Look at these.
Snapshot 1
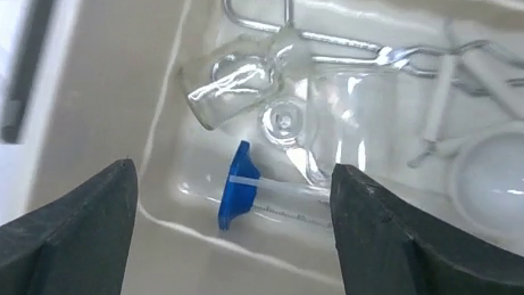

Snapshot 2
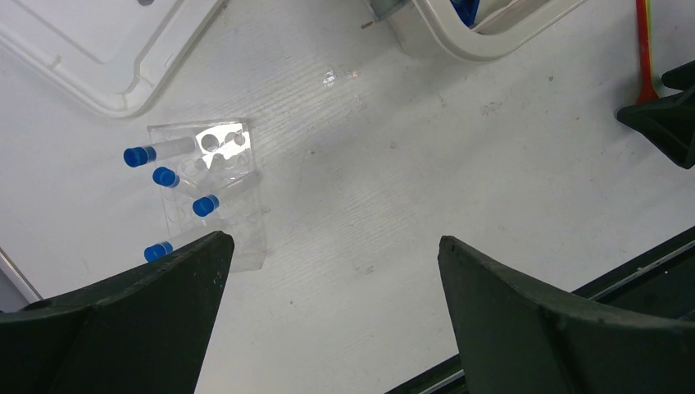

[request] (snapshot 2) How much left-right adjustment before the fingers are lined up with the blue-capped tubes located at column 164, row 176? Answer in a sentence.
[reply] Relative to the jaws, the side-to-side position of the blue-capped tubes located at column 164, row 176 is 4.8 inches left.
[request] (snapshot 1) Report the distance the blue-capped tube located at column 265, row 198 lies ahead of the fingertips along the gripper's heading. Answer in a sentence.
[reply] Only counting the approach direction, the blue-capped tube located at column 265, row 198 is forward of the fingertip plane by 3.5 inches.
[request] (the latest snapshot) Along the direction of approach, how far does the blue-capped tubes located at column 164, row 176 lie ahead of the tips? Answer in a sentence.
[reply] The remaining forward travel before the fingers are even with the blue-capped tubes located at column 164, row 176 is 3.4 inches.
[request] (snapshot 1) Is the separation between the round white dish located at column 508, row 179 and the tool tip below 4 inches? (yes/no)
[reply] No
